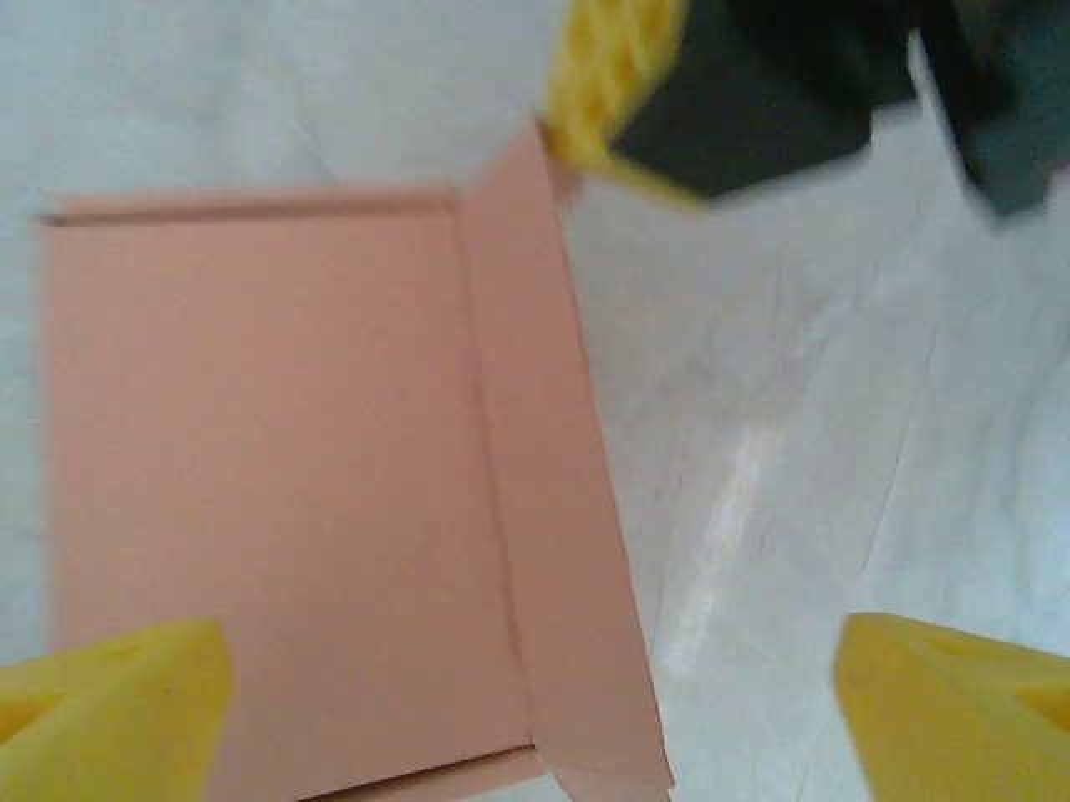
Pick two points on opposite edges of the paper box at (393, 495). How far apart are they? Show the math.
Actual span ≈ 12.6 cm
Edges: (50, 552), (605, 461)
Apparent span = √((605 - 50)² + (552 - 461)²) = 562 px
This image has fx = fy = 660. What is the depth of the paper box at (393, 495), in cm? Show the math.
Depth = focal length · actual span / apparent span = 660 · 12.6 / 562 = 14.8 cm
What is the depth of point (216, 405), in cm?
15.9
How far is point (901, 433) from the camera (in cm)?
23.9
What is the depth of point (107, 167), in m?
0.20
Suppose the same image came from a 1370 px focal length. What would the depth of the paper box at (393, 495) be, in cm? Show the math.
Depth = focal length · actual span / apparent span = 1370 · 12.6 / 562 = 30.7 cm
